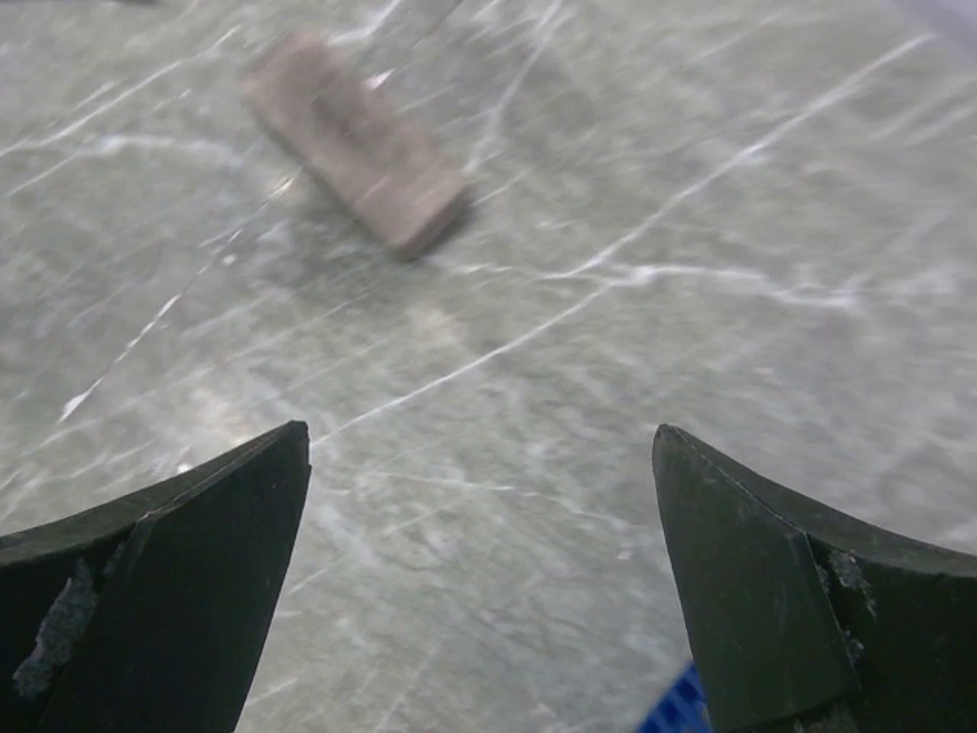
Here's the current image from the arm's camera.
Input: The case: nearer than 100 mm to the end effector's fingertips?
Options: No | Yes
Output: No
